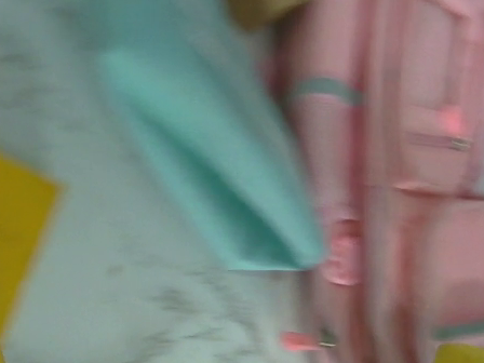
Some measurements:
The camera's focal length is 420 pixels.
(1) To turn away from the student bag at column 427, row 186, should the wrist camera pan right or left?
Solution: left
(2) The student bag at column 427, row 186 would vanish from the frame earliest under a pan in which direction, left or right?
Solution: left
